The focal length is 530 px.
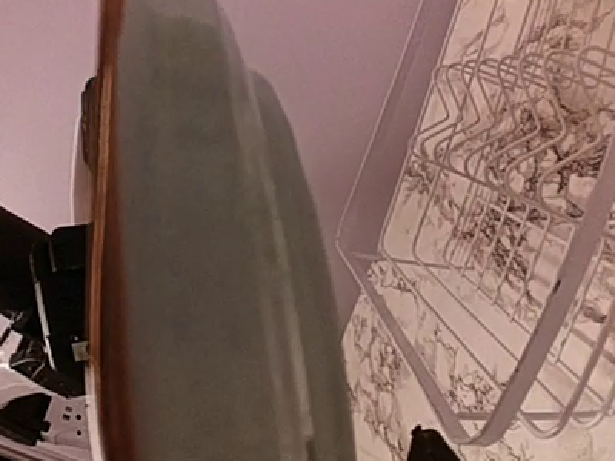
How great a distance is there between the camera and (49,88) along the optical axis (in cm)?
68.4

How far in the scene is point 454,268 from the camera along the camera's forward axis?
483 millimetres

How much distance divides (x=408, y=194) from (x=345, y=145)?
0.148 meters

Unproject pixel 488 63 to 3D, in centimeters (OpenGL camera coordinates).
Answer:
(19.6, 17.7, -53.0)

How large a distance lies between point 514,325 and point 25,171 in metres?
0.675

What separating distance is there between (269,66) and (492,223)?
0.429 meters

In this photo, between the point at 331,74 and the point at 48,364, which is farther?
the point at 331,74

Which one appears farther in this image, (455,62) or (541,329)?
(455,62)

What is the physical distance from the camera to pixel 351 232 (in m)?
0.753

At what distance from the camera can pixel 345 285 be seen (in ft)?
2.488

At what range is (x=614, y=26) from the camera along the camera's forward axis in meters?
0.322

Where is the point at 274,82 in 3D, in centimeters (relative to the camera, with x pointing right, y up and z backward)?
(-4.7, 21.1, -73.6)

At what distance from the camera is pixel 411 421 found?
46.3 centimetres

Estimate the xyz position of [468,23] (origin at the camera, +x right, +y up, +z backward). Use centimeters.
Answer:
(20.5, 25.8, -61.4)

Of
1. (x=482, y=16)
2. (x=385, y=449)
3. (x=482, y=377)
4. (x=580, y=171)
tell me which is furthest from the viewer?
(x=482, y=16)

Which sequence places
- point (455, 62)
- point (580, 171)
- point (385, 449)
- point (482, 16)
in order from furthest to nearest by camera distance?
1. point (455, 62)
2. point (482, 16)
3. point (385, 449)
4. point (580, 171)

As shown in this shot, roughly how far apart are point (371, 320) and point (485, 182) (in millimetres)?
254

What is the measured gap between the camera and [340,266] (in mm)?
760

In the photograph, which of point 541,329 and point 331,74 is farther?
point 331,74

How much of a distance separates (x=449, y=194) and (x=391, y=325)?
0.518 ft

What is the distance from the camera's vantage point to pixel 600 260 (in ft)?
0.955

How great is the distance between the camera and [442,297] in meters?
0.488

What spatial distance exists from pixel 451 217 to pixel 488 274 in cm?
11.4
